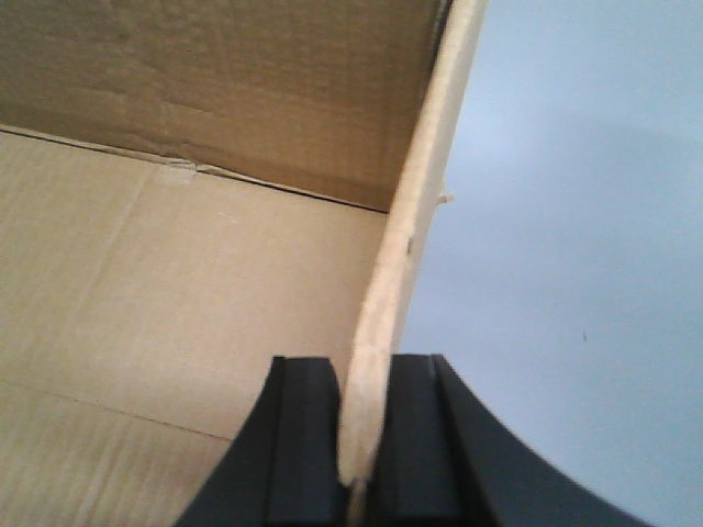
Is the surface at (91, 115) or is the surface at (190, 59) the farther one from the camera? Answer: The surface at (91, 115) is the farther one.
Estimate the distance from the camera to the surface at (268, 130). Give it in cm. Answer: I'd estimate 29.3 cm.
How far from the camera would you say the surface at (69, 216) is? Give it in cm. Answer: Its depth is about 32.5 cm.
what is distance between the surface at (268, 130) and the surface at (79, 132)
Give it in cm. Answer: That's roughly 13.2 cm.
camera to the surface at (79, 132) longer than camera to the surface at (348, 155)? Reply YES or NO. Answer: YES
